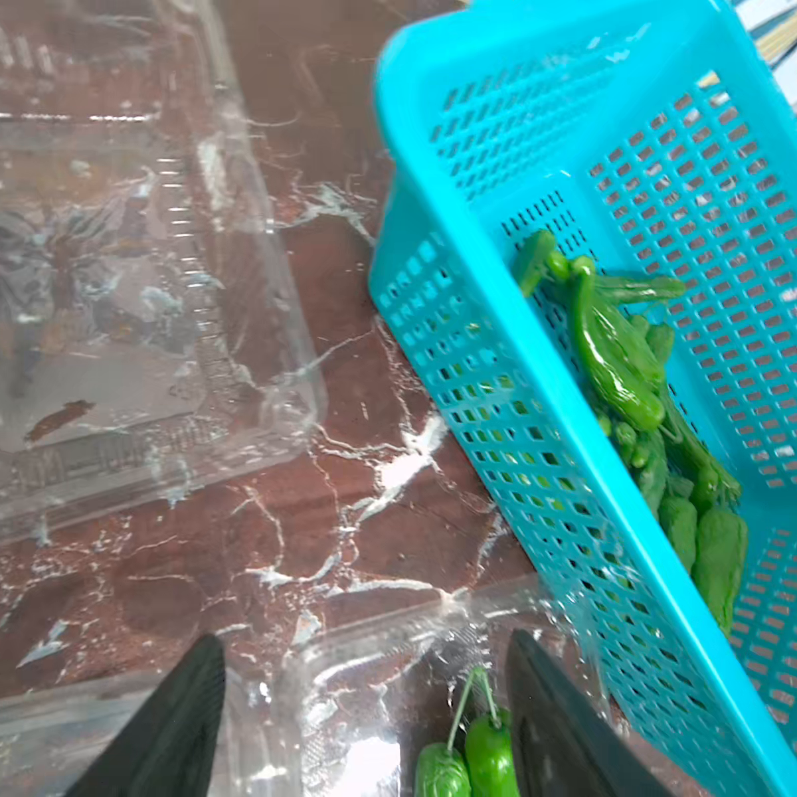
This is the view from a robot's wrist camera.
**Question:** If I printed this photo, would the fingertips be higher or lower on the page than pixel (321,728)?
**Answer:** higher

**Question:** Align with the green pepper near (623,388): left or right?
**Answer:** right

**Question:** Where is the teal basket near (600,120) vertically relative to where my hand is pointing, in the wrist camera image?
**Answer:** 10.7 centimetres up

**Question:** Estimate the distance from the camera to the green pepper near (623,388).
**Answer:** 25.0 centimetres

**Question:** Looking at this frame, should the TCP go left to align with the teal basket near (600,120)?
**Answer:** nope

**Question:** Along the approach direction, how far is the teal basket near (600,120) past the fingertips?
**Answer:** 27.4 centimetres

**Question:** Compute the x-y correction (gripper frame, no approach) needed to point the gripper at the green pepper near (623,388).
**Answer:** 14.6 centimetres right / 2.1 centimetres down

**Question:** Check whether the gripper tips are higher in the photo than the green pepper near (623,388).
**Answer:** nope

